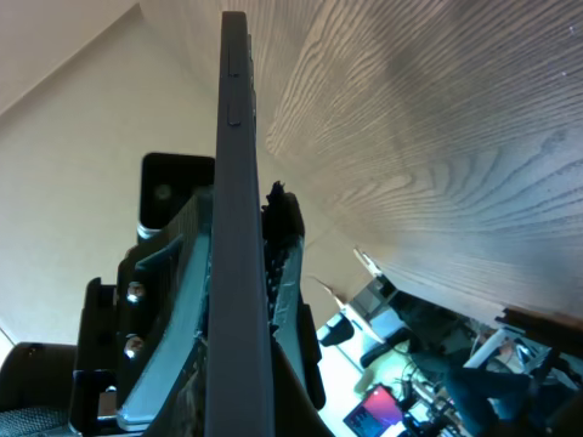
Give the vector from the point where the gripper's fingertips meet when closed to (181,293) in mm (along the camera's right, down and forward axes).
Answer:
(-22, -13, 15)

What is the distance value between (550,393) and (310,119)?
383 mm

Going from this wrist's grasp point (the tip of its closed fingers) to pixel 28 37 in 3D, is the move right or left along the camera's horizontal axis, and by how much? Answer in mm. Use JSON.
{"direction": "left", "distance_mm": 421}

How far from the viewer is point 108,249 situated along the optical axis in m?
0.82

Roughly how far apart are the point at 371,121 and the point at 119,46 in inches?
27.20

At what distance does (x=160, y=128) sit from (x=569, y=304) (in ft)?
2.49

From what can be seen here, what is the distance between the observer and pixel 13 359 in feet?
0.63

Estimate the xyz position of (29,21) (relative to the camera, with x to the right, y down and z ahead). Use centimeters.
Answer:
(-41.0, -31.0, 57.5)

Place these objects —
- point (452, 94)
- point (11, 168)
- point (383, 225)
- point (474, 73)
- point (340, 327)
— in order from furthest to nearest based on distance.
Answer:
point (340, 327) > point (11, 168) > point (383, 225) > point (452, 94) > point (474, 73)

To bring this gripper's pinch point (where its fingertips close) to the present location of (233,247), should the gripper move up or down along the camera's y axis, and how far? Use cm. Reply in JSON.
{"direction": "up", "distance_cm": 2.9}

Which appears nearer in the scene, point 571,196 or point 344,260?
point 571,196

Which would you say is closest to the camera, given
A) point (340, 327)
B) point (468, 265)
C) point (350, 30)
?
point (350, 30)

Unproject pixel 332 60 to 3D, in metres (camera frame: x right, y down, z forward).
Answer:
(0.036, -0.142, 0.357)

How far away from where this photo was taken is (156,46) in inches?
33.09

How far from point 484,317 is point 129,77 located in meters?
0.81

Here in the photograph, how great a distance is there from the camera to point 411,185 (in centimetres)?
43.2

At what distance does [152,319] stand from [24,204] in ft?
2.77

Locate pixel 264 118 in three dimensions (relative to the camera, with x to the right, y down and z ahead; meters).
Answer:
(-0.048, -0.170, 0.667)

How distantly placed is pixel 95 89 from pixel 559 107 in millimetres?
856

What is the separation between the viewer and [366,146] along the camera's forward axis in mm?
442

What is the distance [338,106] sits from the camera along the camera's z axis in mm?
420

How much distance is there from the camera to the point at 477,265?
0.46m

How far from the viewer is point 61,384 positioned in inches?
7.49

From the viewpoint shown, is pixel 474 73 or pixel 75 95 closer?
pixel 474 73

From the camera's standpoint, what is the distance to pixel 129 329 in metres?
0.14

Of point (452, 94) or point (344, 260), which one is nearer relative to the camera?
point (452, 94)

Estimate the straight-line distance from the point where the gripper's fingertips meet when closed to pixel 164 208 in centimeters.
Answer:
12.0
